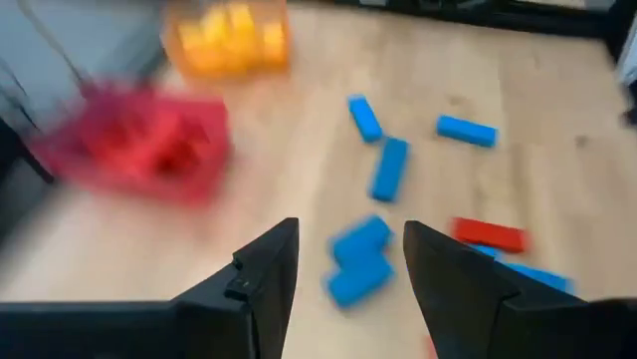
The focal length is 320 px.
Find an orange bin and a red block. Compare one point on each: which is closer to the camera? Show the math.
Orange bin: pixel (226, 36), depth ≈ 50.0 cm
Red block: pixel (476, 232), depth ≈ 34.9 cm
Compare the depths: 34.9 < 50.0
Closer to the camera: red block
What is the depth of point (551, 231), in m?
0.36
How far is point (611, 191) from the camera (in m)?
0.40
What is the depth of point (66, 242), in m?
0.35
